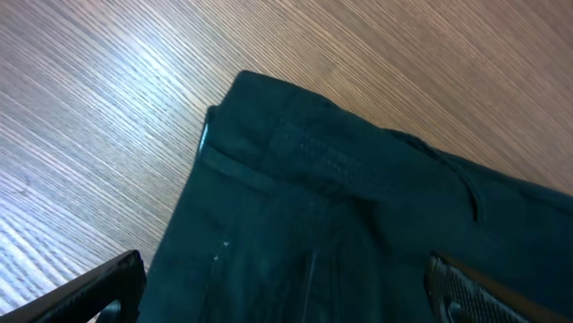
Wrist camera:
Aligning the TCP with the black fabric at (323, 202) requires a shift to the right.
Moving straight along its axis, the tool tip reaches the level of the black fabric after 11.3 cm.
